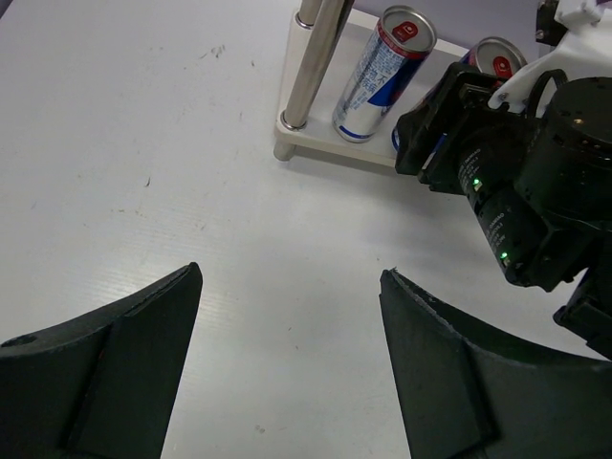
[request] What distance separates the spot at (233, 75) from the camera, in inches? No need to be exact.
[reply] 19
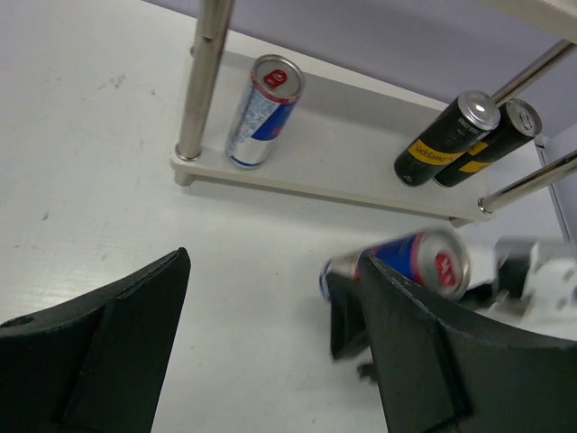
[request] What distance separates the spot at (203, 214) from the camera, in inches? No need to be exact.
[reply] 18
